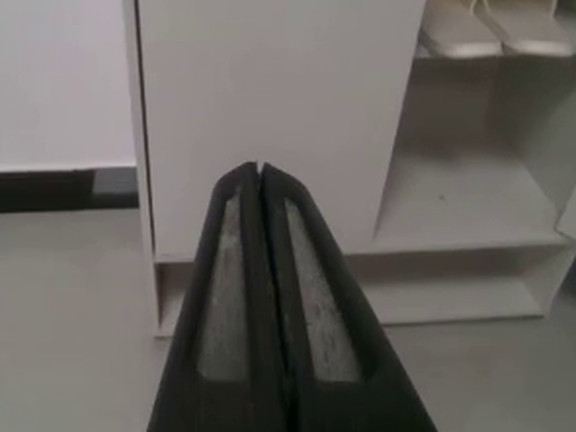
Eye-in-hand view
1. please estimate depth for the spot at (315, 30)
Estimated at 63.2 centimetres.
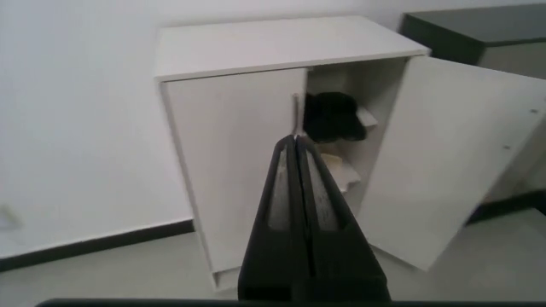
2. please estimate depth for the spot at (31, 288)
Estimated at 106.5 centimetres.
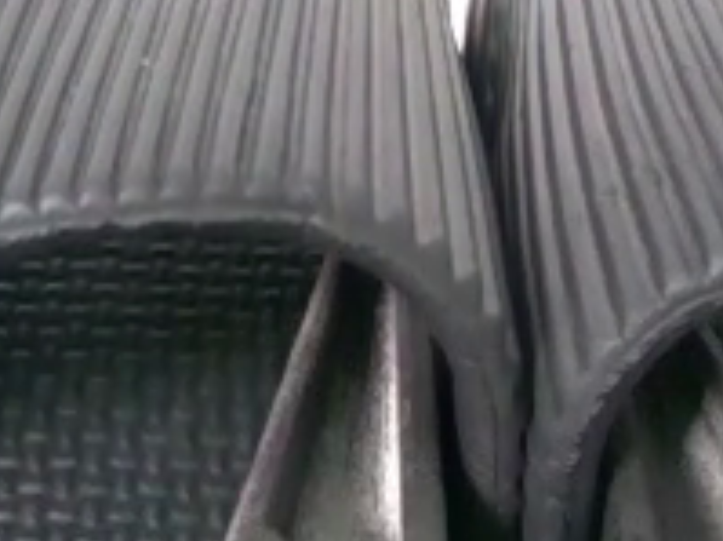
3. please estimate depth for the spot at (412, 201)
Estimated at 7.1 centimetres.
